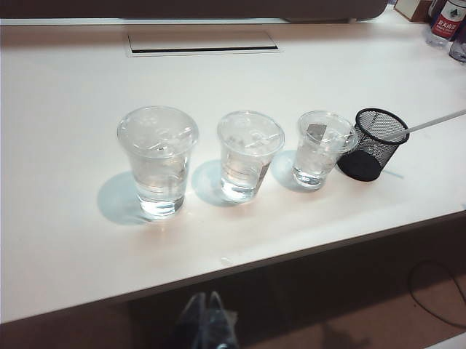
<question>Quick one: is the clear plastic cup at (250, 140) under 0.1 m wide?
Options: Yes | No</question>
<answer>Yes</answer>
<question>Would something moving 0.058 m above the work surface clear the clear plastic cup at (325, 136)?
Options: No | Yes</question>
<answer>No</answer>
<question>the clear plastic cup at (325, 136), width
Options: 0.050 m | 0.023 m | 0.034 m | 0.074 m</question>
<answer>0.074 m</answer>
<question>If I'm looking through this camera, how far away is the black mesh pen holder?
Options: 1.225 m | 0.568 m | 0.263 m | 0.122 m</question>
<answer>0.568 m</answer>
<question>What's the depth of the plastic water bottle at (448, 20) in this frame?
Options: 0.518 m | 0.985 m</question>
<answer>0.985 m</answer>
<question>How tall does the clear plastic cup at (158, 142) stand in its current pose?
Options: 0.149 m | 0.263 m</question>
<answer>0.149 m</answer>
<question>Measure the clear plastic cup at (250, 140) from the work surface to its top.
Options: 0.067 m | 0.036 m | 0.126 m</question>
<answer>0.126 m</answer>
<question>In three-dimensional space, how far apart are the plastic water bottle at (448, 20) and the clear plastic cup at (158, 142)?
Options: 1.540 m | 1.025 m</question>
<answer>1.025 m</answer>
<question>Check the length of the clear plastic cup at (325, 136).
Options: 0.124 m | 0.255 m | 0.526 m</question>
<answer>0.124 m</answer>
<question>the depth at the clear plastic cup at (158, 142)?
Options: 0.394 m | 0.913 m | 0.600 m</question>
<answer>0.394 m</answer>
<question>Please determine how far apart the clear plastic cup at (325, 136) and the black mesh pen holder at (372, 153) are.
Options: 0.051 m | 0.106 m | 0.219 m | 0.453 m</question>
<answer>0.106 m</answer>
